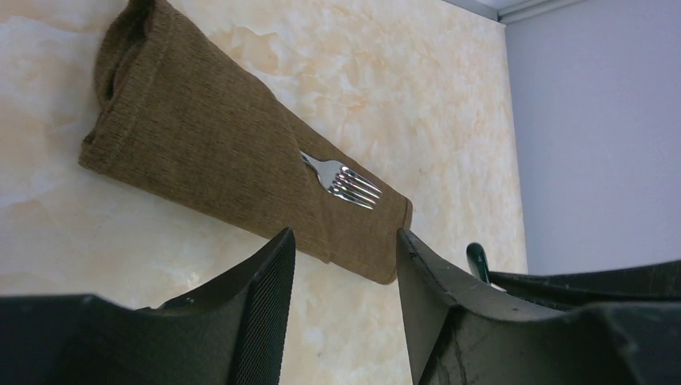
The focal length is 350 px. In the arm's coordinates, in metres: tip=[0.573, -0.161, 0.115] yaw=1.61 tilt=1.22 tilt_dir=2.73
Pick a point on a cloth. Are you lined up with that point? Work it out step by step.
Cloth: at (197, 138)
Where the gripper would land if it went straight down: (228, 238)
Offset right in the picture ≈ -0.034 m
Offset up in the picture ≈ 0.050 m
Picture right, in the arm's axes = (cos(yaw), sin(yaw)) = (cos(1.61), sin(1.61)) = (-0.039, 0.999)
Picture up, in the arm's axes = (-sin(yaw), cos(yaw)) = (-0.999, -0.039)
Move = offset right × picture right + offset up × picture up = -0.034 × (-0.039, 0.999) + 0.050 × (-0.999, -0.039) = (-0.049, -0.036) m
New position = tip + move = (0.573, -0.161) + (-0.049, -0.036) = (0.524, -0.197) m
Length of the move = √((-0.049)² + (-0.036)²) = 0.061 m
Lined up (within 0.02 m)? 0.061 ≥ 0.02, so no
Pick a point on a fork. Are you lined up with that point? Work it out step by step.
Fork: at (346, 184)
Where the gripper would land if it went straight down: (228, 238)
Offset right in the picture ≈ 0.082 m
Offset up in the picture ≈ 0.041 m
Picture right, in the arm's axes = (cos(yaw), sin(yaw)) = (cos(1.61), sin(1.61)) = (-0.039, 0.999)
Picture up, in the arm's axes = (-sin(yaw), cos(yaw)) = (-0.999, -0.039)
Move = offset right × picture right + offset up × picture up = 0.082 × (-0.039, 0.999) + 0.041 × (-0.999, -0.039) = (-0.044, 0.080) m
New position = tip + move = (0.573, -0.161) + (-0.044, 0.080) = (0.529, -0.081) m
Length of the move = √((-0.044)² + 0.080²) = 0.091 m
Lined up (within 0.02 m)? 0.091 ≥ 0.02, so no
